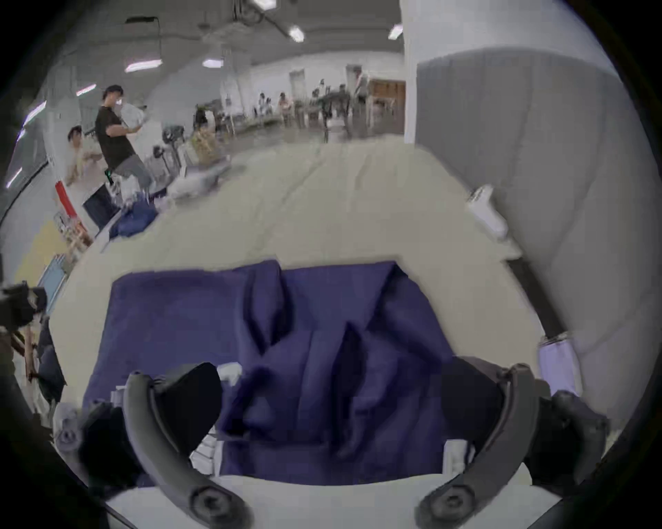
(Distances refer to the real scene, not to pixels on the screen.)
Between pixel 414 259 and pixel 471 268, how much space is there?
10.3 centimetres

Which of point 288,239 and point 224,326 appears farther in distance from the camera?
point 288,239

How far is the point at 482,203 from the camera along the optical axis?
336 millimetres

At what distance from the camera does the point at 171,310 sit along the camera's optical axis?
0.248 meters

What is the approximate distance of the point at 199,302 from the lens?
0.254m

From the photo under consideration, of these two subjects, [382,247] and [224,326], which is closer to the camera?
[224,326]

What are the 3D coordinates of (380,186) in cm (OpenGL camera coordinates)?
(12.7, 20.3, -46.9)

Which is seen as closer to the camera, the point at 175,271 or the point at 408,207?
the point at 175,271

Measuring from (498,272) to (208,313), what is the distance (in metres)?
0.472

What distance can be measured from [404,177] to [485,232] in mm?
281

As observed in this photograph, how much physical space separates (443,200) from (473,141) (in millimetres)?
173

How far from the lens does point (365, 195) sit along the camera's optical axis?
441 millimetres

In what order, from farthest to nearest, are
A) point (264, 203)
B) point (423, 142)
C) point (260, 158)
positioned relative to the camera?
point (260, 158) → point (423, 142) → point (264, 203)

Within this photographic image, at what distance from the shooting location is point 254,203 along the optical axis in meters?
0.462

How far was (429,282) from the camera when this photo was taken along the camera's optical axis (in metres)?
0.265

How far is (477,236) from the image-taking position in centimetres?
32.2

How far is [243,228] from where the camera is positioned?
38.9cm

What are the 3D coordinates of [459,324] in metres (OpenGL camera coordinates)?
(0.168, -0.079, -0.215)

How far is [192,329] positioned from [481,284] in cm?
44.2

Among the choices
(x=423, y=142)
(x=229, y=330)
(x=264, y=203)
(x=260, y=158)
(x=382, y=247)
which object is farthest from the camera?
(x=260, y=158)

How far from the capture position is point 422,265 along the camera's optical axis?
0.287m

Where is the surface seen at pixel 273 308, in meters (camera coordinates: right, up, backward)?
(-0.069, -0.051, -0.225)

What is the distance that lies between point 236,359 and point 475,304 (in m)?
0.328
